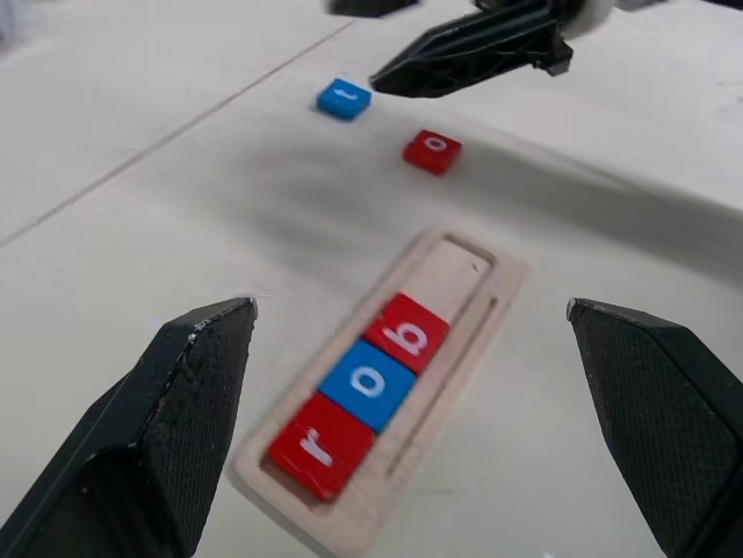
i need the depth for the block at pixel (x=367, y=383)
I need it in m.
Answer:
0.191
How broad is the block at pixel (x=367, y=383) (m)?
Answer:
0.031
